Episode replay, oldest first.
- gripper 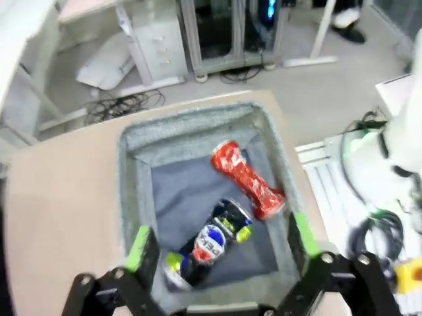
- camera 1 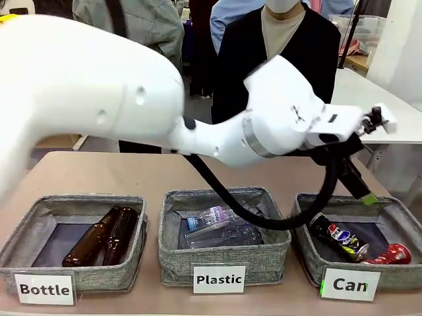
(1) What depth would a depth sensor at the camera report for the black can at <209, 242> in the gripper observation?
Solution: 11.4 inches
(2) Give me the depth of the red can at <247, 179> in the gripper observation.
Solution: 12.8 inches
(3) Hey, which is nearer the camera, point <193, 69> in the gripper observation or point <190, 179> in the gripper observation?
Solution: Point <190, 179> in the gripper observation
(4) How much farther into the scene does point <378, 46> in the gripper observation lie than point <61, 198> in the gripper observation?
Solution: 50.9 inches
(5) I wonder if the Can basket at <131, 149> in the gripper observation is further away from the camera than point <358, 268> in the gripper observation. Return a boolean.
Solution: True
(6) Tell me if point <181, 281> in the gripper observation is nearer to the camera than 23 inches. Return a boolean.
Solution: True
